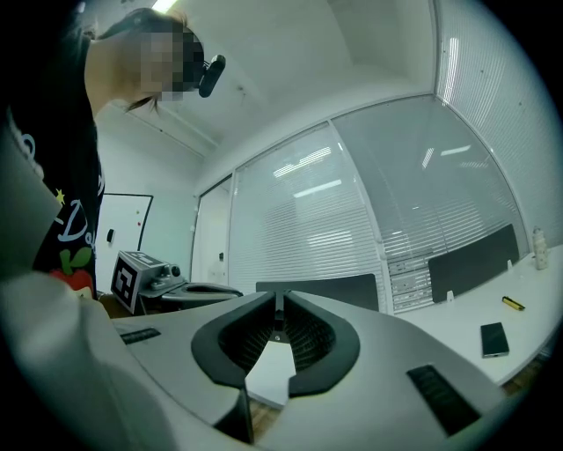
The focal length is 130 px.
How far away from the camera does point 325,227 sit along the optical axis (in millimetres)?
851

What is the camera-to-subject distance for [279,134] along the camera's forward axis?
1378 millimetres

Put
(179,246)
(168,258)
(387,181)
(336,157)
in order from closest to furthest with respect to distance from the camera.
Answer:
(387,181), (336,157), (168,258), (179,246)

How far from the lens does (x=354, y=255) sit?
2.330ft

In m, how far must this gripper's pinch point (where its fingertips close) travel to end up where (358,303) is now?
0.74

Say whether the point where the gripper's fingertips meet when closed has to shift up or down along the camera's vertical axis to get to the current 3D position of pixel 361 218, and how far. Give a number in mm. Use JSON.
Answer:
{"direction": "up", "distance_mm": 82}

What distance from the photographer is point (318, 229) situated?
874mm

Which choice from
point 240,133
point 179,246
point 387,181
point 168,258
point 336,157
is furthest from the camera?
point 240,133

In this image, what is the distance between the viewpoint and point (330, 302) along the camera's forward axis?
82 mm

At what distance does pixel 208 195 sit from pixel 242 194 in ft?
3.22

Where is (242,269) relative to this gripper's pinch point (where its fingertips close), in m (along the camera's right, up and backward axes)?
(-0.341, -0.350, -1.011)

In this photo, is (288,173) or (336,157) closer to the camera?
(336,157)

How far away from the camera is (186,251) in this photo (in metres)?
1.65

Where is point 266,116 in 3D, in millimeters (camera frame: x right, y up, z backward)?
(-236, 1632, -1701)

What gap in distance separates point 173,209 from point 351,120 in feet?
8.16

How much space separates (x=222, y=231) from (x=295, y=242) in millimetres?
1032

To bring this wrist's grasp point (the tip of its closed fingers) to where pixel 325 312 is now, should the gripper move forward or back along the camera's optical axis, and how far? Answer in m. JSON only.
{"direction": "back", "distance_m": 0.038}

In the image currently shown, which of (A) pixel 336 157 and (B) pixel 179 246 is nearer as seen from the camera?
(A) pixel 336 157

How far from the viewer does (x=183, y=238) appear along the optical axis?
1678mm

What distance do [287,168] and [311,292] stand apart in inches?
40.69

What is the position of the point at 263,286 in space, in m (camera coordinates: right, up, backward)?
(-0.132, -0.459, -0.908)

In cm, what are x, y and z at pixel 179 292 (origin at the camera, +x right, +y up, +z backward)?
(-14.5, -9.8, -15.0)

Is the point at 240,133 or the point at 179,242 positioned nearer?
the point at 179,242

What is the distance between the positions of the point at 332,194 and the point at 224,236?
1.24m

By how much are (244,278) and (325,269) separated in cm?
69.0

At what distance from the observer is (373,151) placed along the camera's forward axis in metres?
0.79

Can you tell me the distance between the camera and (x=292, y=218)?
1.00m
